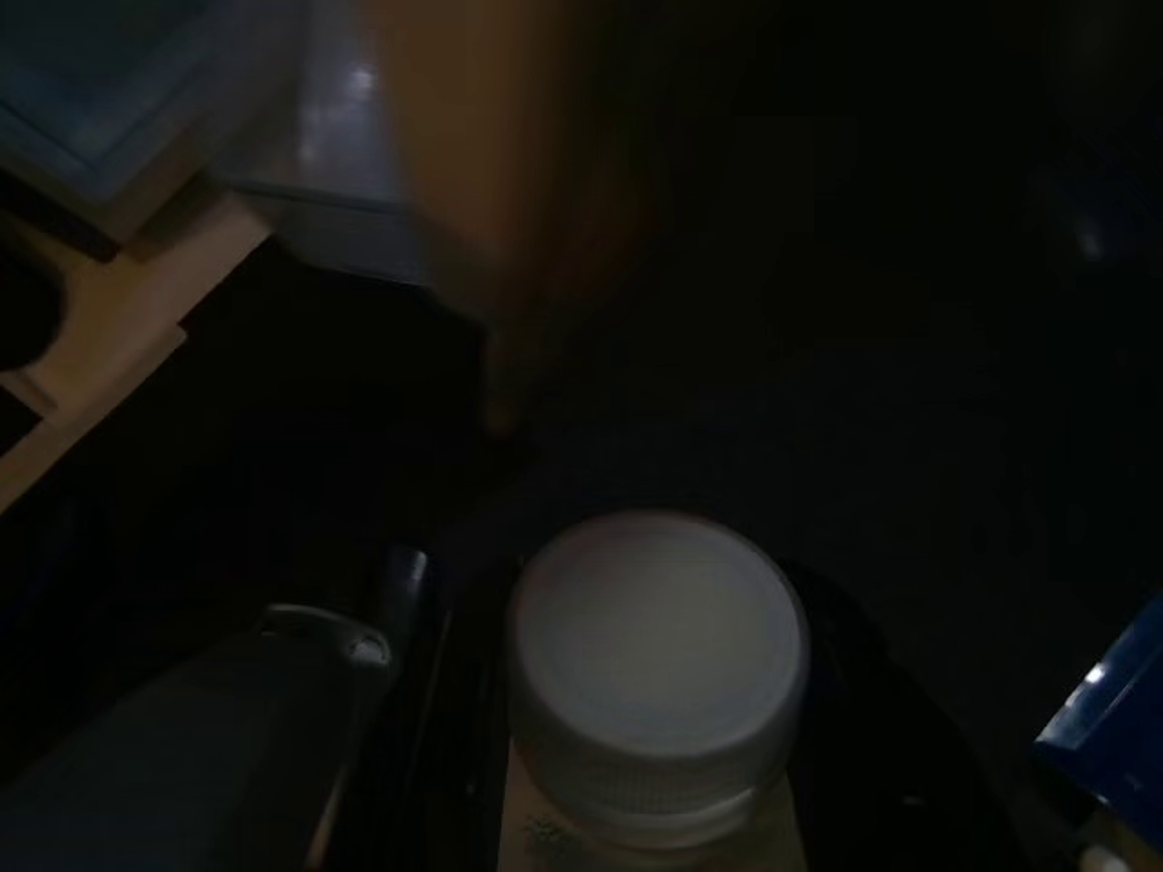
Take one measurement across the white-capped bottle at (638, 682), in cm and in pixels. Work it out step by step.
True size ≈ 3.0 cm
Edge pixels: (511, 682), (805, 682)
Apparent size = 805 - 511 = 294 px
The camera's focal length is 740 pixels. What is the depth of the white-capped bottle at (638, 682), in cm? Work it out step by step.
Distance = focal length * true size / apparent size = 740 * 3.0 / 294 = 7.6 cm
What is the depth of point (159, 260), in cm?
50.6
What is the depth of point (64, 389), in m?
0.501
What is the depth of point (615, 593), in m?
0.081
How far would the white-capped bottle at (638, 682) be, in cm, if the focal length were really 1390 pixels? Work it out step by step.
Distance = focal length * true size / apparent size = 1390 * 3.0 / 294 = 14.2 cm
